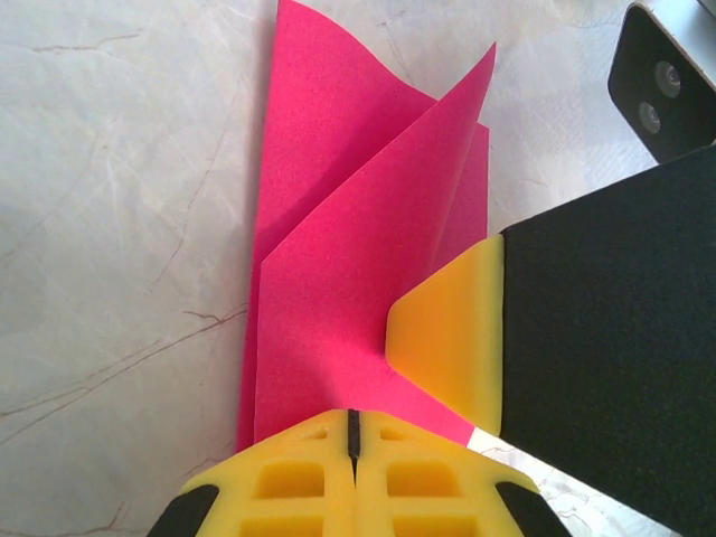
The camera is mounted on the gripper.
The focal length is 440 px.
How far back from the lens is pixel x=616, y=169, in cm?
about 25.2 centimeters
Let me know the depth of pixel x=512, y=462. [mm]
about 169 millimeters
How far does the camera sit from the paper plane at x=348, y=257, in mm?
about 104 millimeters
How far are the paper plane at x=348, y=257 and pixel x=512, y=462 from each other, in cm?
about 11.9 centimeters
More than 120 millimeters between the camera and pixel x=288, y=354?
no
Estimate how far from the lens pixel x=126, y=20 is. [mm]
about 77 millimeters
